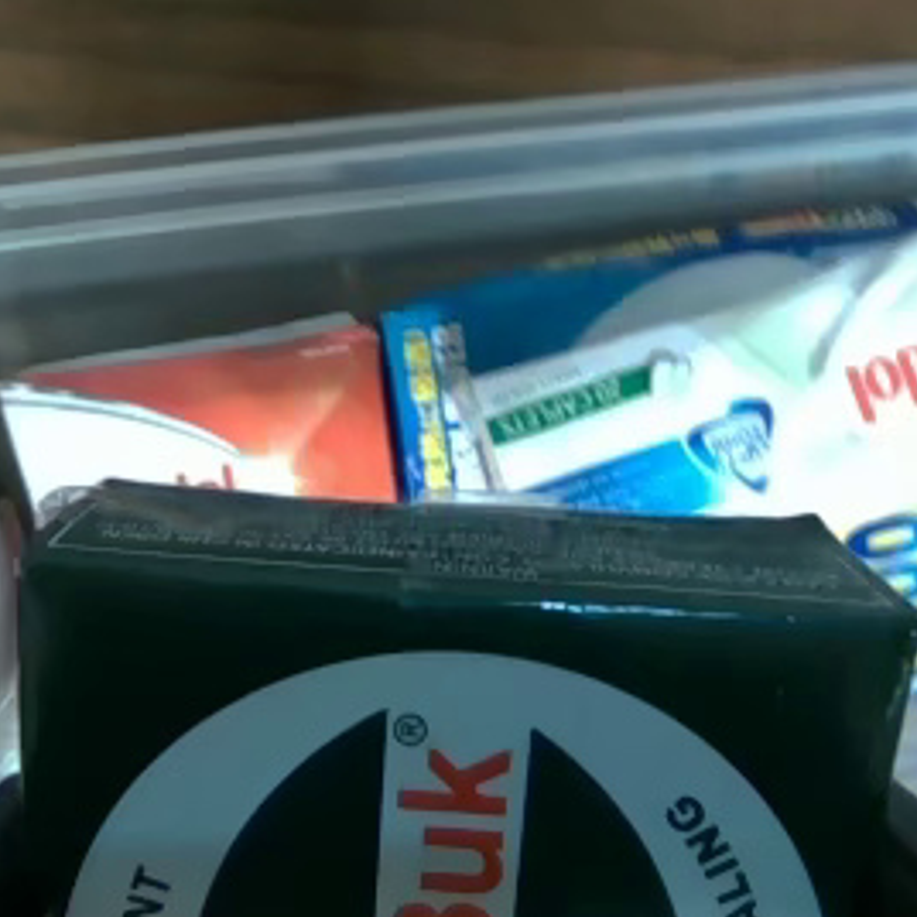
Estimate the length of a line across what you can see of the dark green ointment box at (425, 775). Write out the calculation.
Physical size ≈ 5.8 cm
Opposite edges: (27, 764), (885, 788)
Size in the image = √((885 - 27)² + (788 - 764)²) = 858 px
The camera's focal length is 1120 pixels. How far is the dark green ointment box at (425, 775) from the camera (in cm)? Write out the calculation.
Distance from the camera = focal length × physical size / size in the image = 1120 × 5.8 / 858 = 7.6 cm
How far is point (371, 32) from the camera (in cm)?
24.4
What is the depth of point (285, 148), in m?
0.149
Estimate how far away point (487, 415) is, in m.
0.194
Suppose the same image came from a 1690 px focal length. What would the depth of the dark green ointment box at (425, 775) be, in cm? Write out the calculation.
Distance from the camera = focal length × physical size / size in the image = 1690 × 5.8 / 858 = 11.4 cm
